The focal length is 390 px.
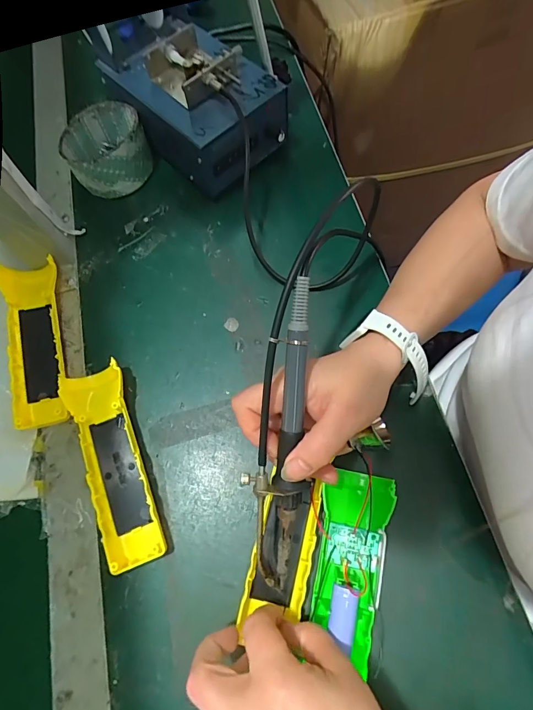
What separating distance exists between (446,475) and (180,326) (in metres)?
0.265

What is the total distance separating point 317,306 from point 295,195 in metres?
0.145

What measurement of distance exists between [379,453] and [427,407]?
0.204 ft

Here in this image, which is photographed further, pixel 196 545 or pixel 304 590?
pixel 196 545

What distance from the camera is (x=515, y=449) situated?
243mm

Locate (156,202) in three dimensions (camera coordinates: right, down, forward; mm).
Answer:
(-123, -170, 428)

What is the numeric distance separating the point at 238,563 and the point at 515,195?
0.348 m

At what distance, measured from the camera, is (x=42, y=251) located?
372mm

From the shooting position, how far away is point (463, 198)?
0.342 metres

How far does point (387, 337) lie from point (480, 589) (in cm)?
19.5

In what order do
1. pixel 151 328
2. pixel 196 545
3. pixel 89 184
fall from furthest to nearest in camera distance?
pixel 89 184 → pixel 151 328 → pixel 196 545

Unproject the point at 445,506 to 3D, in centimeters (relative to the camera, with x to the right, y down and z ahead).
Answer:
(13.7, 11.6, 29.6)

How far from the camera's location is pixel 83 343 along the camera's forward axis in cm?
37.1

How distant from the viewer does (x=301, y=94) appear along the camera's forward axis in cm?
45.2

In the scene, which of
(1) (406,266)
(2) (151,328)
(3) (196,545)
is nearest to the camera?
(3) (196,545)

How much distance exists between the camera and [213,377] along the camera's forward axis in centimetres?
35.2

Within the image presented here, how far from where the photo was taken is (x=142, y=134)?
1.346ft

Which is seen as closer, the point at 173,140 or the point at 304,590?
the point at 304,590

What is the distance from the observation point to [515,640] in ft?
0.883

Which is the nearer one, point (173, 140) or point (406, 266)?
point (406, 266)

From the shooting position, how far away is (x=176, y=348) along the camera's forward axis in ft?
1.195

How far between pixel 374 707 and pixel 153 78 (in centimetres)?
52.7

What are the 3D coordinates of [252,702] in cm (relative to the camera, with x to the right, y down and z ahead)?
(-0.7, 18.0, 20.0)
